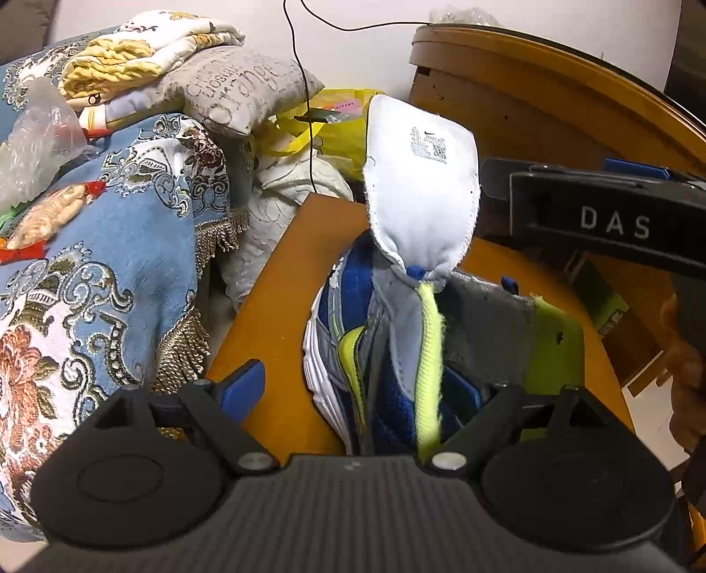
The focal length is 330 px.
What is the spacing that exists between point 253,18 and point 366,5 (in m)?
0.319

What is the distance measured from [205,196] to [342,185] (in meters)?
0.400

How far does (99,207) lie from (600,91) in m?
0.477

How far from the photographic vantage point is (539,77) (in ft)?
0.888

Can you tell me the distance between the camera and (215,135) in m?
0.401

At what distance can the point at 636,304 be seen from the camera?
0.288 metres

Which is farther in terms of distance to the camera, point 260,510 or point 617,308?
point 617,308

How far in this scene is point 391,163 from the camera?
18.9cm

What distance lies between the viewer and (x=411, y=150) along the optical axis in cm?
19.5

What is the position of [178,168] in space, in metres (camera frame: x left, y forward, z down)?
(0.186, 0.296, -0.126)

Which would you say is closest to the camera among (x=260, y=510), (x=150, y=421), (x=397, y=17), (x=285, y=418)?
(x=260, y=510)

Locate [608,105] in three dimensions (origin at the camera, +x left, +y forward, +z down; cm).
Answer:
(-25.4, 21.6, -18.2)

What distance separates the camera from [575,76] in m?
0.229

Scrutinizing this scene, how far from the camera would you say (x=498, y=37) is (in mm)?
290

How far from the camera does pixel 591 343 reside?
0.315 m

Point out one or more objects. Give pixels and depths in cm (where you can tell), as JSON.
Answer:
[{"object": "wooden stool", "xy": [274, 282], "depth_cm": 27.8}, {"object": "running shoe", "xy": [380, 353]}]

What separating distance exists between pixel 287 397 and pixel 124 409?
13.3 cm

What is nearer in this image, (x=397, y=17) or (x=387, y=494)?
(x=387, y=494)
